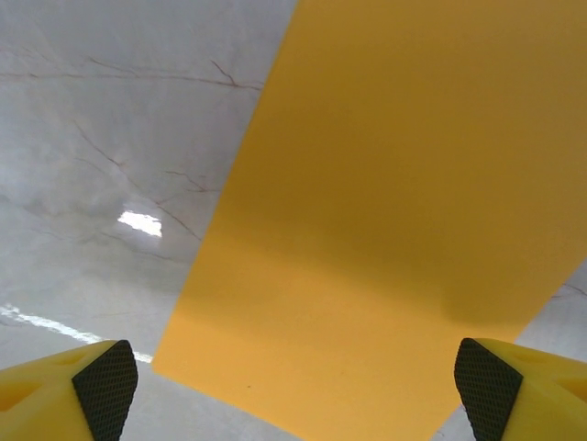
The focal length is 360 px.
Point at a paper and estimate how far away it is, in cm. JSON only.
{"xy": [400, 216], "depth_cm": 9.7}
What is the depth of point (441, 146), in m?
0.09
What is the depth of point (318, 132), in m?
0.09
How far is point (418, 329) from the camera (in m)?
0.11
